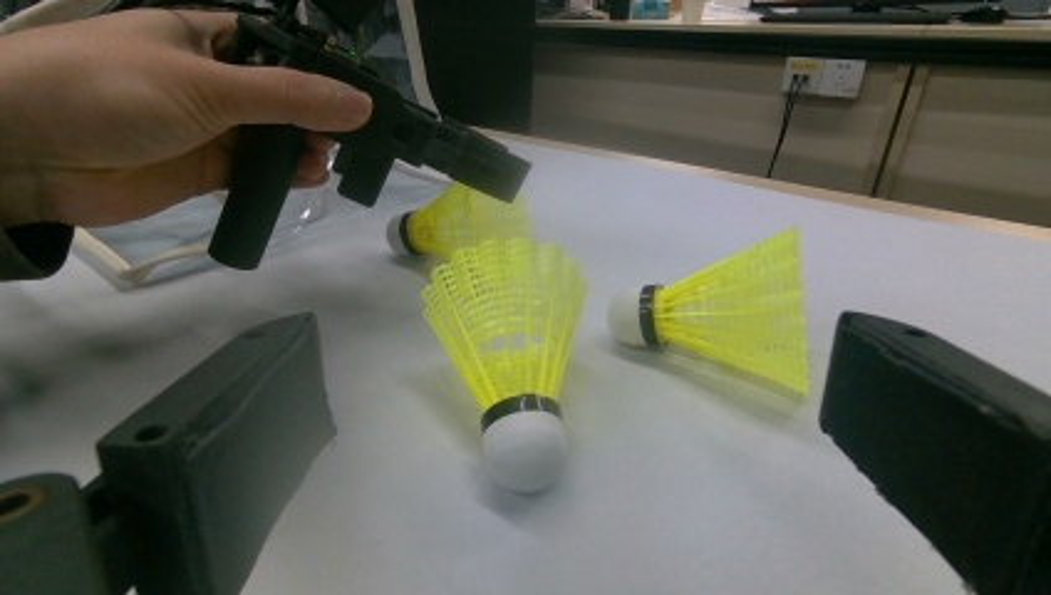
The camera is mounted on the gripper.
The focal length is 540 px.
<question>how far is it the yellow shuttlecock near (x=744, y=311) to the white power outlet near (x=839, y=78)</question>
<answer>approximately 49.9 inches</answer>
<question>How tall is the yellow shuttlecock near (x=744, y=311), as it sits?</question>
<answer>approximately 2.1 inches</answer>
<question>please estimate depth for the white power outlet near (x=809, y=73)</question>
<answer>approximately 47.9 inches</answer>
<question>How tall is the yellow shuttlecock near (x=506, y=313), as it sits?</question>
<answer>approximately 2.2 inches</answer>
